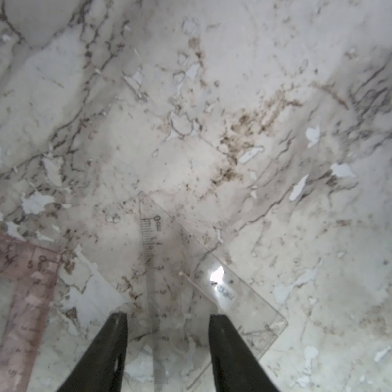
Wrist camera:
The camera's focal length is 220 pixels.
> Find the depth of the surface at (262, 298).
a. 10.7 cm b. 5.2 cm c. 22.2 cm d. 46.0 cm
a
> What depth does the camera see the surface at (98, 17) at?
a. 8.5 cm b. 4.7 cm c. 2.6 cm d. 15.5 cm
a
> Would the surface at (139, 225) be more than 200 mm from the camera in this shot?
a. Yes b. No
b
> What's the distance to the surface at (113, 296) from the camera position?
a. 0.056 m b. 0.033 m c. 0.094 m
c
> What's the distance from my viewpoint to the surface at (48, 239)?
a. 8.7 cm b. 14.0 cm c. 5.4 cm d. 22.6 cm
a
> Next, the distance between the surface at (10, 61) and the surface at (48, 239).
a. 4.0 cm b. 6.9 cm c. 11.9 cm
b
